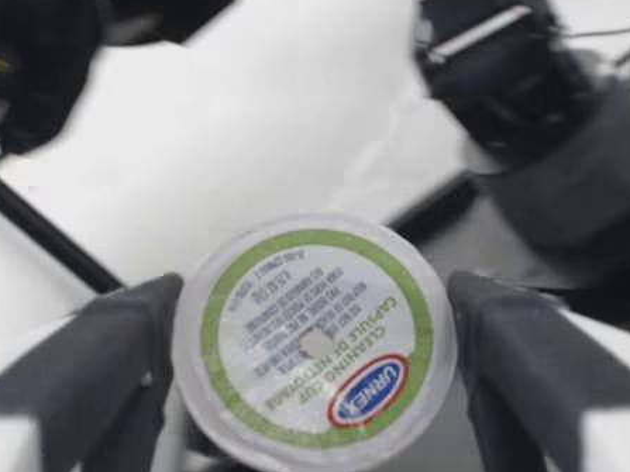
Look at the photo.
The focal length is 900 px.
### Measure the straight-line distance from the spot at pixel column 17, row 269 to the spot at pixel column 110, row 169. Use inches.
Approximately 4.9 in.

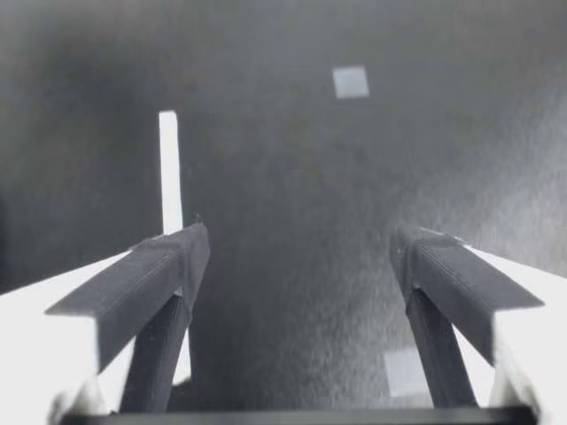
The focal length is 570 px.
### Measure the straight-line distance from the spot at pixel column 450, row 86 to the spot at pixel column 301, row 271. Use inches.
Approximately 5.4 in.

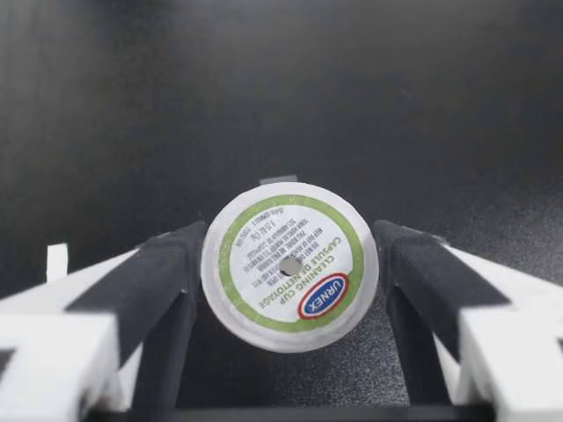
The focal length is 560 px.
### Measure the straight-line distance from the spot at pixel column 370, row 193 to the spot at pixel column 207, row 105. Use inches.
Approximately 3.8 in.

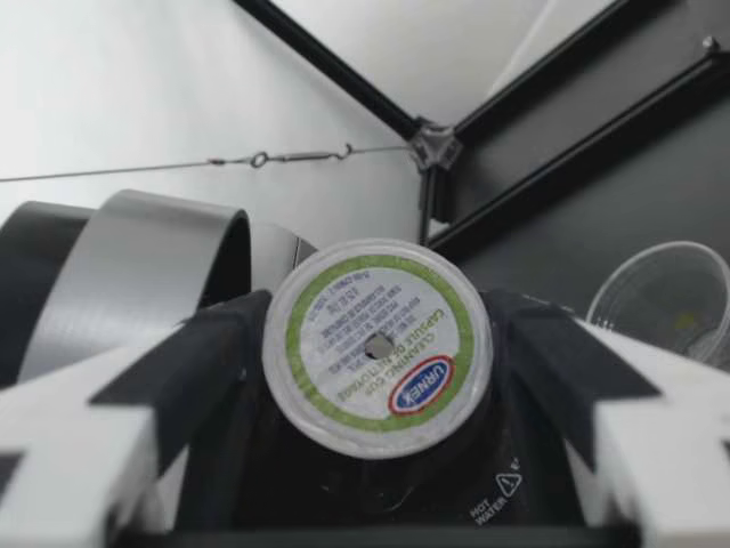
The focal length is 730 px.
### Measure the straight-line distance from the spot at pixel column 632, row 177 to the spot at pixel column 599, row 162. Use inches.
Approximately 1.9 in.

